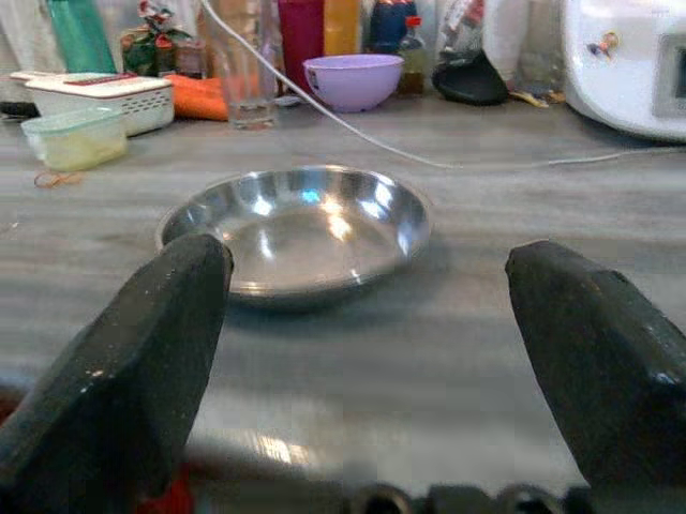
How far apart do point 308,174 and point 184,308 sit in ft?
0.773

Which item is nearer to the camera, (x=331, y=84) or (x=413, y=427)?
(x=413, y=427)

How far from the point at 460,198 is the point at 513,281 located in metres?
0.204

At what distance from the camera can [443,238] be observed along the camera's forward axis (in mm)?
249

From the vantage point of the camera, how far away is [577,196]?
0.981 feet

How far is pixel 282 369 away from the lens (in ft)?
0.543

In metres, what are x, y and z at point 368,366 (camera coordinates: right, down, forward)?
(0.009, 0.044, 0.165)

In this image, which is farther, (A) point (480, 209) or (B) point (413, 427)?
(A) point (480, 209)

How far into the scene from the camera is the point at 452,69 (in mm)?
609

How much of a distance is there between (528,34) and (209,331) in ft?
2.226

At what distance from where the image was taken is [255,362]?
169 millimetres

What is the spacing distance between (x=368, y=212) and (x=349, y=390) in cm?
14.1

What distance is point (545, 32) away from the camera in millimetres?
617

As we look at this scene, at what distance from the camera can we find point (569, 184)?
317 mm

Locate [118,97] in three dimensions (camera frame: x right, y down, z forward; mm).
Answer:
(-261, -176, 499)

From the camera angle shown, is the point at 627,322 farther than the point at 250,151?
No

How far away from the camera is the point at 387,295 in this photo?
0.203m

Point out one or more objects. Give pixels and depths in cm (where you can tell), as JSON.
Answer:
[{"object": "white cable", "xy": [429, 162]}, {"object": "plate", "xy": [295, 231], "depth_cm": 26.0}]
